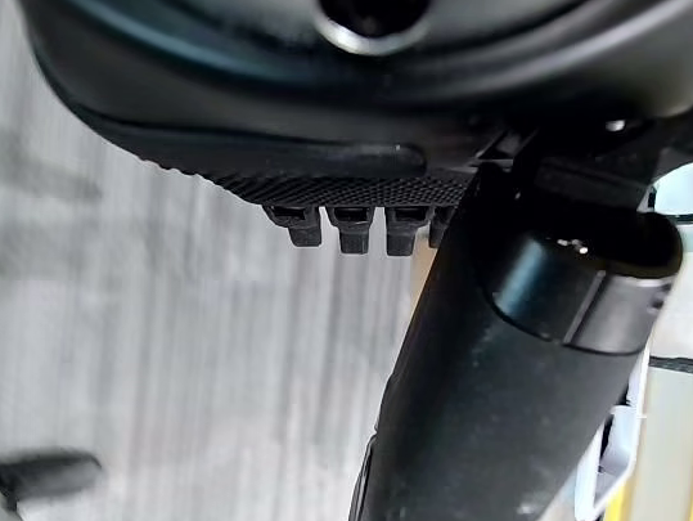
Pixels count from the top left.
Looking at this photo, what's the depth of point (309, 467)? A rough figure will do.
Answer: 0.85 metres.
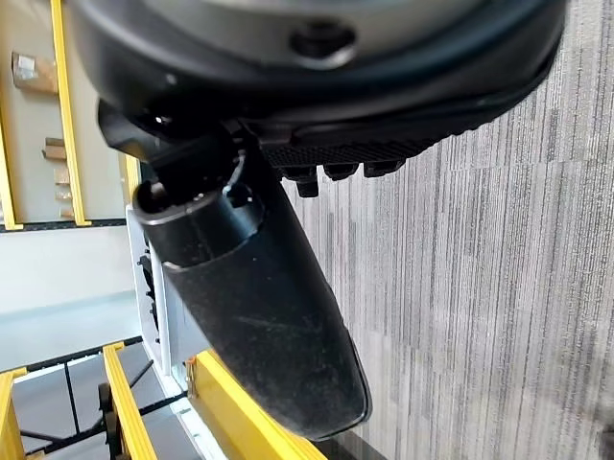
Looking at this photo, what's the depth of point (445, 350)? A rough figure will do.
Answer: 0.70 metres.
